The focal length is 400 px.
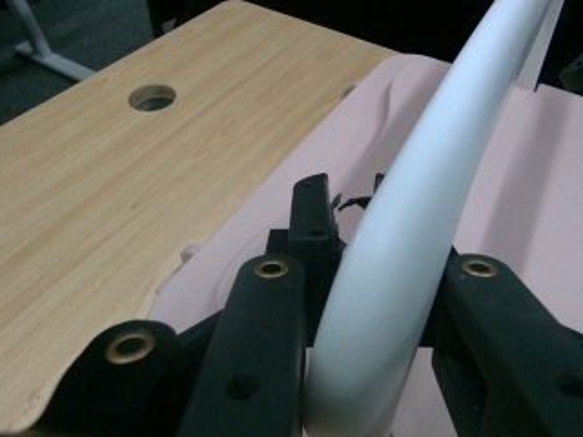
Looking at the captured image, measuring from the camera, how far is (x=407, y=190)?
7.9 centimetres

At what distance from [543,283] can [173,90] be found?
40.9 centimetres

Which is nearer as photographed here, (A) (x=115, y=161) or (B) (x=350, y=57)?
(A) (x=115, y=161)

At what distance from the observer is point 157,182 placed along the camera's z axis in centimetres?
36.1

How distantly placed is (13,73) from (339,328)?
1978 mm

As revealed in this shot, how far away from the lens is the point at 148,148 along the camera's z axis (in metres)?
0.391

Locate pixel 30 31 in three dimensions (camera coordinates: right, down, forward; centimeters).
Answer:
(-97.5, -70.0, 155.8)

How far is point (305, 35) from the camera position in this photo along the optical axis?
20.94 inches

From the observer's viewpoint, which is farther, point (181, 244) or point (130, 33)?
point (130, 33)

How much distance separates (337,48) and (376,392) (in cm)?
51.4

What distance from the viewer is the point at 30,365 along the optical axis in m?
0.263

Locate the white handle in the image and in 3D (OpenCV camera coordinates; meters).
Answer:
(410, 226), at (0.023, 0.002, 0.075)

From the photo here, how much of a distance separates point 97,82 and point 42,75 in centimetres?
144.1

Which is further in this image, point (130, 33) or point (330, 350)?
point (130, 33)

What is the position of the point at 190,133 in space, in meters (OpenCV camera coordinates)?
(-0.100, -0.084, 0.404)

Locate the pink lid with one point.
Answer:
[567,182]

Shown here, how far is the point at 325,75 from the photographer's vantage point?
18.62 inches

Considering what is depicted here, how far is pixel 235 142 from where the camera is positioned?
39.5 centimetres

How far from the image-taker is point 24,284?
29.8 cm
